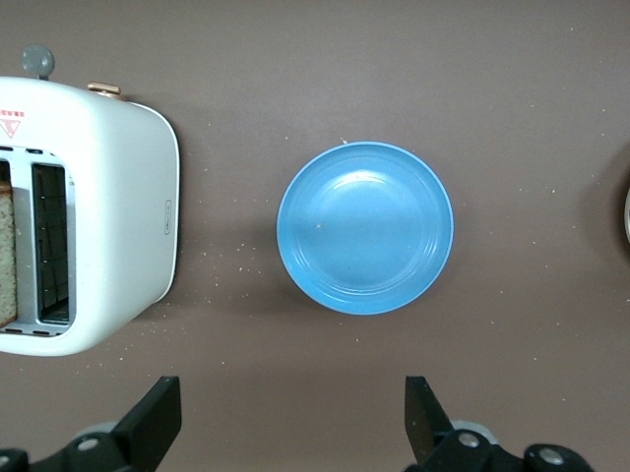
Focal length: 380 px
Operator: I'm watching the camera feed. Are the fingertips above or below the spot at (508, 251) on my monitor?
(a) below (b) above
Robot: (a)
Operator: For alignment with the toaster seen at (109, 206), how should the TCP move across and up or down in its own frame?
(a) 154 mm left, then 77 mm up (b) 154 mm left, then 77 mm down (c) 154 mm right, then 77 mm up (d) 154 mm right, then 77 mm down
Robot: (a)
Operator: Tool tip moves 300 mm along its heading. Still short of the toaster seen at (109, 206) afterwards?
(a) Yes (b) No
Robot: (b)
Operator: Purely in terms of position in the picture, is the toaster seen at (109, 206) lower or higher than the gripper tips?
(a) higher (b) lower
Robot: (a)
